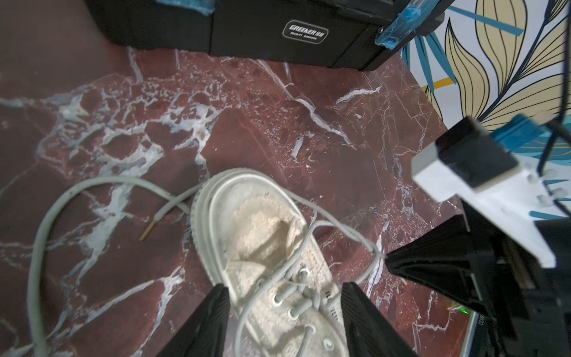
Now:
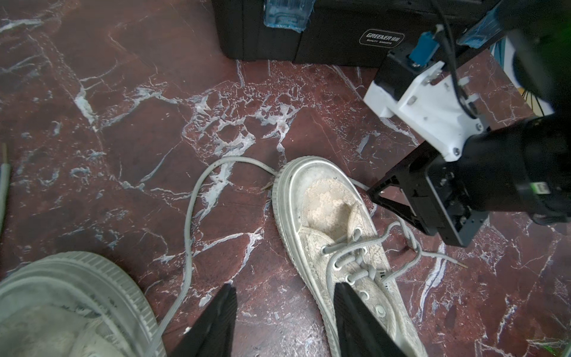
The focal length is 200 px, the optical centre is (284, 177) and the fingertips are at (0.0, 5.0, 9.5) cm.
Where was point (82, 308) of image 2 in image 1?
out of view
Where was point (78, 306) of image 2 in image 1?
out of view
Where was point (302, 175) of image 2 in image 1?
[225, 197]
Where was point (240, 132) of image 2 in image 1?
[139, 144]
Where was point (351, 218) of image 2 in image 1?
[289, 236]
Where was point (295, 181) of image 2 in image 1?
[216, 205]
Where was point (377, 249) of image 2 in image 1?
[320, 265]
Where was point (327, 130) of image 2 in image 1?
[258, 134]
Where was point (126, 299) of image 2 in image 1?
out of view
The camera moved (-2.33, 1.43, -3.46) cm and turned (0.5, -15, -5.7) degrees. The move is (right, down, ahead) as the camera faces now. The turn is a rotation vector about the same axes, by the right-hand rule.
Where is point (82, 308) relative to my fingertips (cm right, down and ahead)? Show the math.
In image 1: out of view, so can't triangulate
Estimated depth ≈ 14.4 cm
Right of the camera ≈ -14.6 cm
Down from the camera ≈ 8.8 cm
From the fingertips = (right, down, depth) - fingertips = (-14.6, 8.8, 14.4) - (0.0, 5.0, 9.5) = (-14.6, 3.8, 4.9) cm
If I closed now, would that point be between the fingertips? no
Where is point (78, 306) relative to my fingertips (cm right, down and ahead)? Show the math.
In image 1: out of view, so can't triangulate
Estimated depth ≈ 14.4 cm
Right of the camera ≈ -14.9 cm
Down from the camera ≈ 8.7 cm
From the fingertips = (right, down, depth) - fingertips = (-14.9, 8.7, 14.4) - (0.0, 5.0, 9.5) = (-14.9, 3.7, 4.9) cm
If I closed now, would that point be between the fingertips? no
